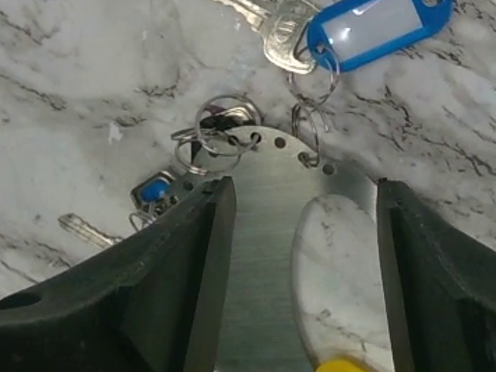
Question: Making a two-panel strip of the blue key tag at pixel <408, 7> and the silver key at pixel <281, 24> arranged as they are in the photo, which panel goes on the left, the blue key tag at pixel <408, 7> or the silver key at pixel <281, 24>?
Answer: the silver key

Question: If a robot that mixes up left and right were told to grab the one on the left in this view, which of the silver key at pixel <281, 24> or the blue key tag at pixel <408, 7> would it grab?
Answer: the blue key tag

